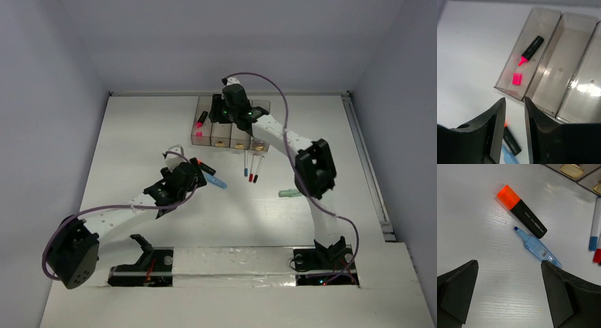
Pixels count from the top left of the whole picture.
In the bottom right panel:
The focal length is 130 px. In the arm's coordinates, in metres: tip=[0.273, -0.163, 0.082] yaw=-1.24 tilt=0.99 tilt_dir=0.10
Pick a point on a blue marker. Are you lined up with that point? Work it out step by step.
Blue marker: pixel (539, 247)
Spot straight below the gripper: (496, 260)
Offset right in the image ≈ 0.073 m
Offset up in the image ≈ 0.021 m
Image right, in the arm's axes = (cos(yaw), sin(yaw)) = (cos(-1.24), sin(-1.24)) = (0.325, -0.946)
Image up, in the arm's axes = (-sin(yaw), cos(yaw)) = (0.946, 0.325)
Move = offset right × image right + offset up × image up = 0.073 × (0.325, -0.946) + 0.021 × (0.946, 0.325) = (0.044, -0.062) m
Goal = tip + move = (0.273, -0.163) + (0.044, -0.062) = (0.317, -0.225) m
Length of the move = √(0.044² + (-0.062)²) = 0.076 m
Lined up (within 0.02 m)? 0.076 ≥ 0.02, so no
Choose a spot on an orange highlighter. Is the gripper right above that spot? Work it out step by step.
Orange highlighter: pixel (522, 211)
Spot straight below the gripper: (496, 260)
Offset right in the image ≈ 0.040 m
Offset up in the image ≈ 0.078 m
Image right, in the arm's axes = (cos(yaw), sin(yaw)) = (cos(-1.24), sin(-1.24)) = (0.325, -0.946)
Image up, in the arm's axes = (-sin(yaw), cos(yaw)) = (0.946, 0.325)
Move = offset right × image right + offset up × image up = 0.040 × (0.325, -0.946) + 0.078 × (0.946, 0.325) = (0.087, -0.012) m
Goal = tip + move = (0.273, -0.163) + (0.087, -0.012) = (0.360, -0.175) m
Length of the move = √(0.087² + (-0.012)²) = 0.088 m
Lined up (within 0.02 m)? 0.088 ≥ 0.02, so no
